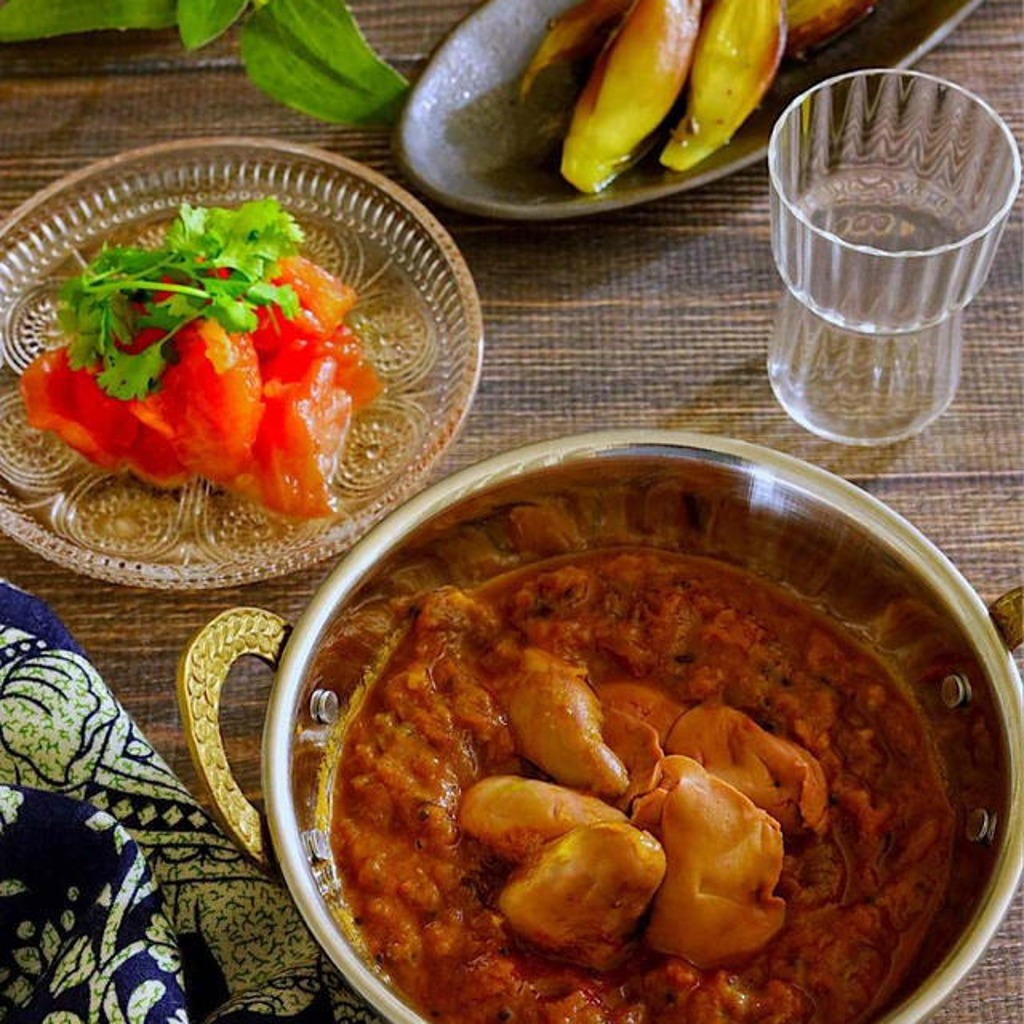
I'm wondering how far the pot handle at [207, 711] is from the clear glass tumbler at [880, 247]. Roughly is fine. Spell it out. ten inches
between the pot handle at [207, 711] and the cilantro sprig which is further from camera the cilantro sprig
Seen from the camera, which is farther off, the spot at [47, 663] or the clear glass tumbler? the clear glass tumbler
Is the separation between the spot at [512, 568] and the camera under 50 inches? yes
